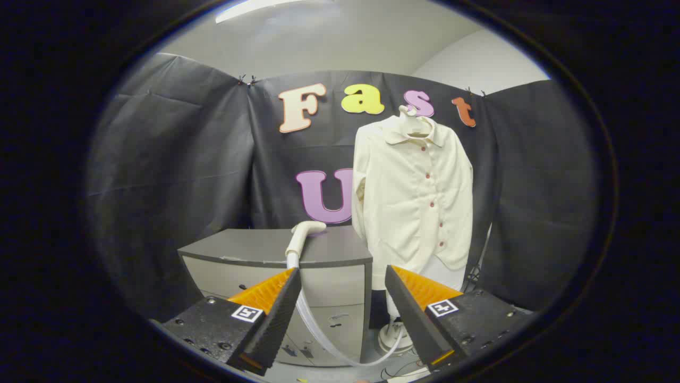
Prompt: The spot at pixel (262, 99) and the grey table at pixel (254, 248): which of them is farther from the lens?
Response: Measured from the camera, the farther of the spot at pixel (262, 99) and the grey table at pixel (254, 248) is the spot at pixel (262, 99).

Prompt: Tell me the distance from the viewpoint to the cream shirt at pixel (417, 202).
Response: From the viewpoint of this photo, the cream shirt at pixel (417, 202) is 47.2 centimetres away.

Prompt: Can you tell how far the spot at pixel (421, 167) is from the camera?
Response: The distance between the lens and the spot at pixel (421, 167) is 48.2 centimetres.

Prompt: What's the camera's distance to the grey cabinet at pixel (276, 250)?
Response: Measured from the camera, the grey cabinet at pixel (276, 250) is 38.6 centimetres away.

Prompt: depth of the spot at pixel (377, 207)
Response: The spot at pixel (377, 207) lies at roughly 47.2 centimetres from the camera.

